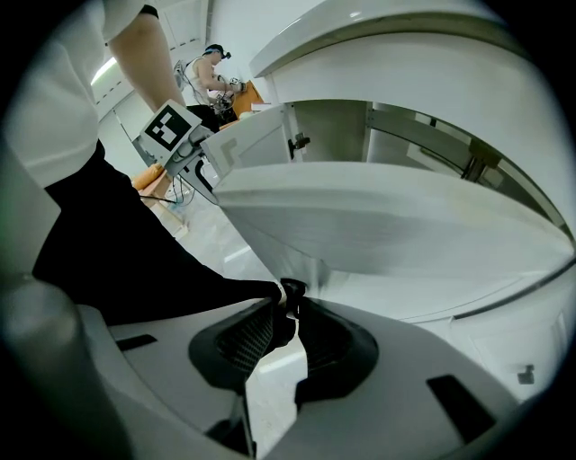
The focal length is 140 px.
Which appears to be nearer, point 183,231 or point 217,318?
point 217,318

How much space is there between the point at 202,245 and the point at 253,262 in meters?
0.51

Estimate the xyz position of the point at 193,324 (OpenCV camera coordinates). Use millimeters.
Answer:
(-50, 51, 57)

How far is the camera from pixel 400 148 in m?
0.41

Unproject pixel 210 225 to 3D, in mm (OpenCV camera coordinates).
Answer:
(-650, -53, 1081)

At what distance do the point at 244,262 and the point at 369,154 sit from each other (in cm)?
91.0

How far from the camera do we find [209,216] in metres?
1.16

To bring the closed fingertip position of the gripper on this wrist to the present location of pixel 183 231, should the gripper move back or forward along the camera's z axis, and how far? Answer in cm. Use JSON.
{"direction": "forward", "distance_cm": 99.9}

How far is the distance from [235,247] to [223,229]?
0.23 metres

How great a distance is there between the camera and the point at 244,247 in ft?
2.84

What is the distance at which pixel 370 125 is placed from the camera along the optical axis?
44.2cm

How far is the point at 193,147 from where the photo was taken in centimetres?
17.8

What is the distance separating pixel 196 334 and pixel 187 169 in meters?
0.26

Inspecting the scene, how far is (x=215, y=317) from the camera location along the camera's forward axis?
0.07m

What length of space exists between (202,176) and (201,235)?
3.310ft

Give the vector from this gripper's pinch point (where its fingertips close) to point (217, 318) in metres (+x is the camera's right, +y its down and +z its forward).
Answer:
(-0.034, -0.001, -0.039)

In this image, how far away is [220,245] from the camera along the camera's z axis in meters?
0.93

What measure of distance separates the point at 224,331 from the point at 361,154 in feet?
2.54

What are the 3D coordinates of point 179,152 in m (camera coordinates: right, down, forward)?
(-0.175, -0.132, 0.171)

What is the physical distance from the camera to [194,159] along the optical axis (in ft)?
0.65

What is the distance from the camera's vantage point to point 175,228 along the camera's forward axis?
1.15 meters
